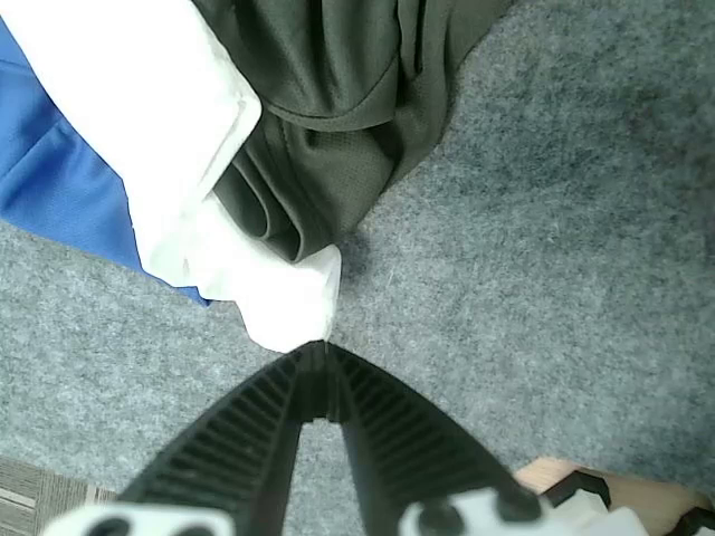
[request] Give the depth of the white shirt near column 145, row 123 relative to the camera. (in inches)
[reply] 6.3 inches
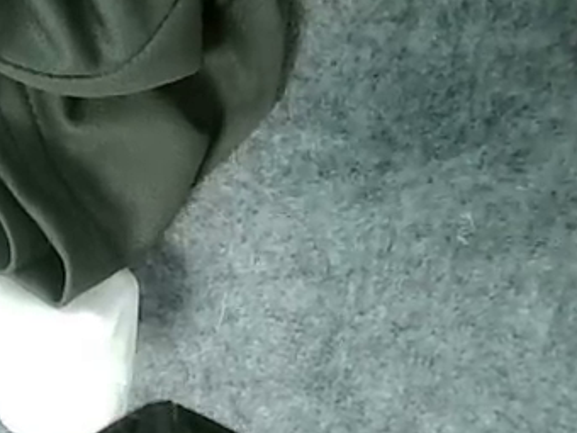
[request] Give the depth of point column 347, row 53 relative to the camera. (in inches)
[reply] 7.7 inches
